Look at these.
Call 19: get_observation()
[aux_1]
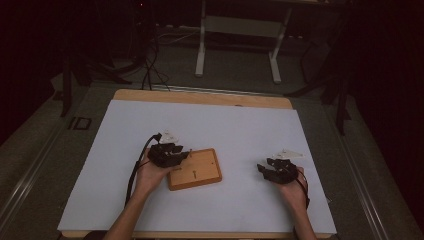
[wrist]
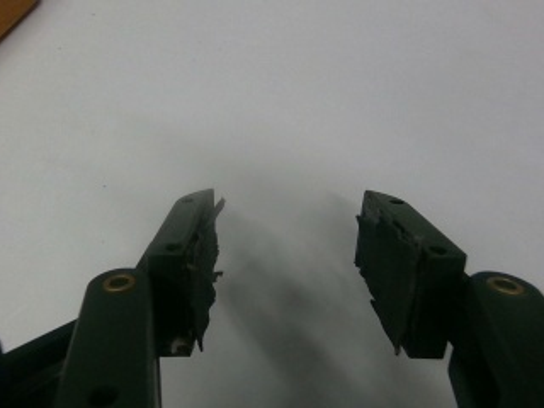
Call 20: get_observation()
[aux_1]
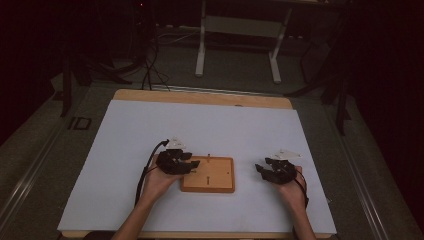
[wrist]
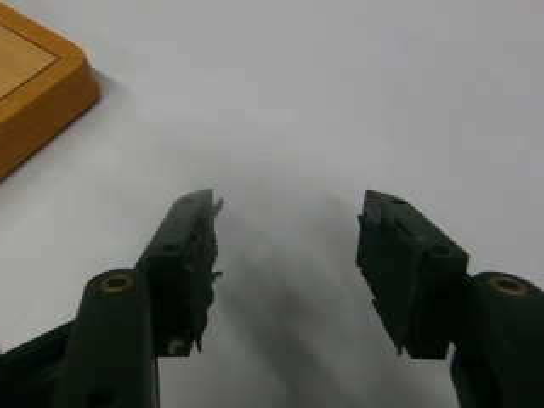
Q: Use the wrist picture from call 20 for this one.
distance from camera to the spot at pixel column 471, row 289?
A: 0.069 meters
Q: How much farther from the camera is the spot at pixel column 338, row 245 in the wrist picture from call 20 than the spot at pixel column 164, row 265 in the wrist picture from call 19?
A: 0.061 meters
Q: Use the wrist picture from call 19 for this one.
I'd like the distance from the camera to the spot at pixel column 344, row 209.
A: 0.131 meters
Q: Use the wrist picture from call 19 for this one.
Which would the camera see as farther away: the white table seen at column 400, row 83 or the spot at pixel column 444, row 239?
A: the white table seen at column 400, row 83
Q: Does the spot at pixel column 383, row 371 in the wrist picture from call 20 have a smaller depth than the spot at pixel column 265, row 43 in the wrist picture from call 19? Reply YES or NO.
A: YES
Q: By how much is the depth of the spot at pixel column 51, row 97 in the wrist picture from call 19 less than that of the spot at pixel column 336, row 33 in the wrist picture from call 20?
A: 0.037 meters
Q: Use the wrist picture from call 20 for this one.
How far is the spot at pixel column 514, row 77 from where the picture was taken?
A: 0.181 meters
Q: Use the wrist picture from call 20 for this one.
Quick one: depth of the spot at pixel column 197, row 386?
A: 0.102 meters
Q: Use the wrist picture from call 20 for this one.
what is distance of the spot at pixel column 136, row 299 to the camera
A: 0.062 meters
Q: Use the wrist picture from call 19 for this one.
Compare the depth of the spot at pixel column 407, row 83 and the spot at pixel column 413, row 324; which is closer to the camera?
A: the spot at pixel column 413, row 324
